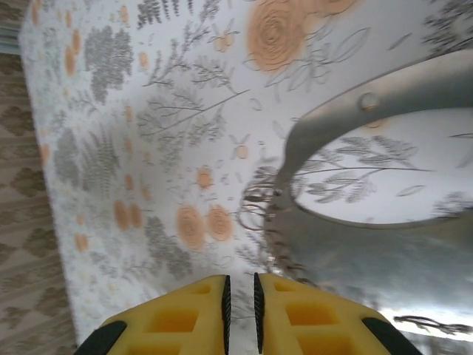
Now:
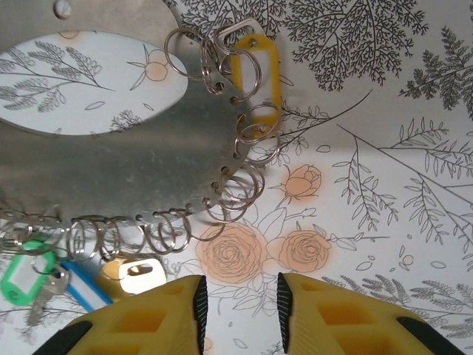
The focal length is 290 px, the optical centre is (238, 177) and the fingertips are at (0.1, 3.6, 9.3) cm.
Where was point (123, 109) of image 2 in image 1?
[448, 190]
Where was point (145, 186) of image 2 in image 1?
out of view
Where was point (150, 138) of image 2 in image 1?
out of view
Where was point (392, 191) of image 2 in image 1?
out of view
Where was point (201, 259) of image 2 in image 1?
out of view
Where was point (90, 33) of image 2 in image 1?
[398, 117]
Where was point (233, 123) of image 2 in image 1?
out of view
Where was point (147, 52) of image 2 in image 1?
out of view
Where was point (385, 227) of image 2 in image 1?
out of view
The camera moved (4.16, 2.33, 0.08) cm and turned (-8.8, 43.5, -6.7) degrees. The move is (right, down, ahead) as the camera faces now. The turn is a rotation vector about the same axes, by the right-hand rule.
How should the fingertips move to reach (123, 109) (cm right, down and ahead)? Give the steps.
Same point in image 1: (448, 190)
Lens distortion: small
With the camera's turn undone = (448, 190) rotated by (8.8, -43.5, 6.7) degrees = (200, 153)
Disparity in x = 200 - 123 = 77 px
Pixels from centre = 200 - 238 = -38 px
Depth = (focal length * move right - pixels from centre * move ahead) / disparity = (290 * 4.16 - (-38) * 0.08) / 77 = (1206.4 - (-3.04)) / 77 = 1209.44 / 77 = 15.7 cm
Right of the camera = (x - centre x) * depth / focal length = (123 - 238) * 15.7 / 290 = -6.2 cm
Down from the camera = (y - centre y) * depth / focal length = (109 - 177) * 15.7 / 290 = -3.7 cm
Offset = (right, down, depth) - fingertips = (-6.2, -3.7, 15.7) - (0.1, 3.6, 9.3) = (-6.3, -7.3, 6.4) cm
Would the fingertips close on that exact spot? no
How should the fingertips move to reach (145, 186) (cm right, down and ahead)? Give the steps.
Same point in image 1: out of view, so can't triangulate
Depth ~ 15.7 cm
Right of the camera = (x - centre x) * depth / focal length = (145 - 238) * 15.7 / 290 = -5.0 cm
Down from the camera = (y - centre y) * depth / focal length = (186 - 177) * 15.7 / 290 = 0.5 cm
Offset = (right, down, depth) - fingertips = (-5.0, 0.5, 15.7) - (0.1, 3.6, 9.3) = (-5.1, -3.1, 6.4) cm
Would the fingertips close on that exact spot? no
